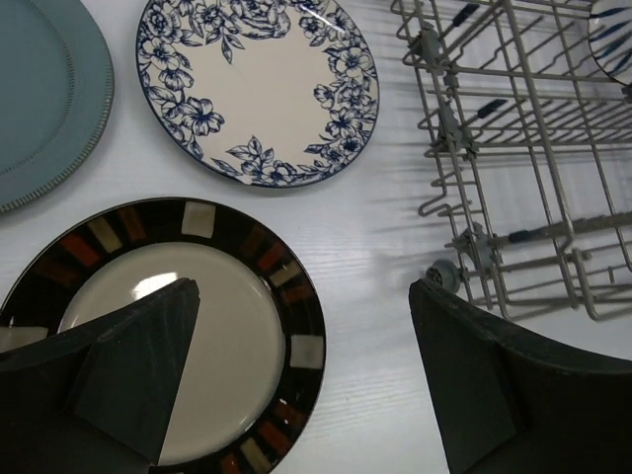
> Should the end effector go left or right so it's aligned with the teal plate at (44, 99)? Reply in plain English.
Going by the photo, left.
